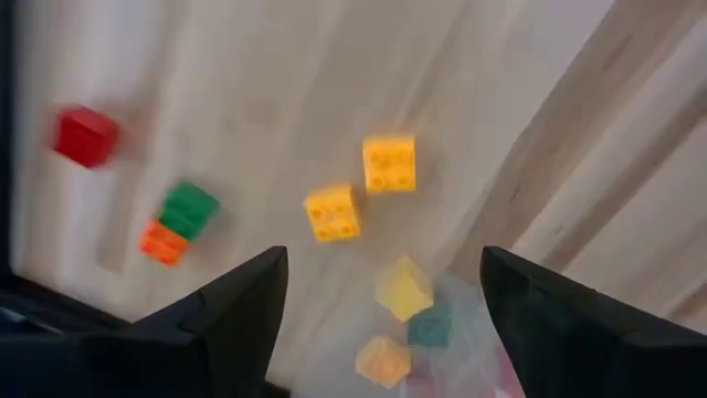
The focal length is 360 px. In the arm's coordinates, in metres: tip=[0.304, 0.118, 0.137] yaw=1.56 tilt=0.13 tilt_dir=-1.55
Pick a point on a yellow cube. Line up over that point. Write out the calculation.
Yellow cube: pixel (389, 150)
Where the gripper would land: (398, 166)
Gap right in the image ≈ -0.006 m
Gap up in the image ≈ 0.009 m
Image right, in the arm's axes = (cos(yaw), sin(yaw)) = (cos(1.56), sin(1.56)) = (0.011, 1.000)
Image up, in the arm's axes = (-sin(yaw), cos(yaw)) = (-1.000, 0.011)
Move = gap right × image right + gap up × image up = -0.006 × (0.011, 1.000) + 0.009 × (-1.000, 0.011) = (-0.009, -0.006) m
New position = tip + move = (0.304, 0.118) + (-0.009, -0.006) = (0.295, 0.112) m
Length of the move = √((-0.009)² + (-0.006)²) = 0.011 m
Already lined up (within 0.02 m)? 0.011 < 0.02, so yes
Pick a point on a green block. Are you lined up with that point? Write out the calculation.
Green block: pixel (190, 206)
Where the gripper would land: (398, 166)
Gap right in the image ≈ -0.146 m
Gap up in the image ≈ -0.035 m
Image right, in the arm's axes = (cos(yaw), sin(yaw)) = (cos(1.56), sin(1.56)) = (0.011, 1.000)
Image up, in the arm's axes = (-sin(yaw), cos(yaw)) = (-1.000, 0.011)
Move = gap right × image right + gap up × image up = -0.146 × (0.011, 1.000) + (-0.035) × (-1.000, 0.011) = (0.033, -0.146) m
New position = tip + move = (0.304, 0.118) + (0.033, -0.146) = (0.337, -0.028) m
Length of the move = √(0.033² + (-0.146)²) = 0.150 m
Lined up (within 0.02 m)? 0.150 ≥ 0.02, so no
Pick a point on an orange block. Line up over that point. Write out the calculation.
Orange block: pixel (162, 244)
Where the gripper would land: (398, 166)
Gap right in the image ≈ -0.169 m
Gap up in the image ≈ -0.064 m
Image right, in the arm's axes = (cos(yaw), sin(yaw)) = (cos(1.56), sin(1.56)) = (0.011, 1.000)
Image up, in the arm's axes = (-sin(yaw), cos(yaw)) = (-1.000, 0.011)
Move = gap right × image right + gap up × image up = -0.169 × (0.011, 1.000) + (-0.064) × (-1.000, 0.011) = (0.062, -0.170) m
New position = tip + move = (0.304, 0.118) + (0.062, -0.170) = (0.366, -0.052) m
Length of the move = √(0.062² + (-0.170)²) = 0.181 m
Already lined up (within 0.02 m)? 0.181 ≥ 0.02, so no
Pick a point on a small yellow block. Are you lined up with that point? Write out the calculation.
Small yellow block: pixel (403, 283)
Where the gripper would land: (398, 166)
Gap right in the image ≈ 0.007 m
Gap up in the image ≈ -0.081 m
Image right, in the arm's axes = (cos(yaw), sin(yaw)) = (cos(1.56), sin(1.56)) = (0.011, 1.000)
Image up, in the arm's axes = (-sin(yaw), cos(yaw)) = (-1.000, 0.011)
Move = gap right × image right + gap up × image up = 0.007 × (0.011, 1.000) + (-0.081) × (-1.000, 0.011) = (0.081, 0.006) m
New position = tip + move = (0.304, 0.118) + (0.081, 0.006) = (0.385, 0.124) m
Length of the move = √(0.081² + 0.006²) = 0.081 m
Lined up (within 0.02 m)? 0.081 ≥ 0.02, so no
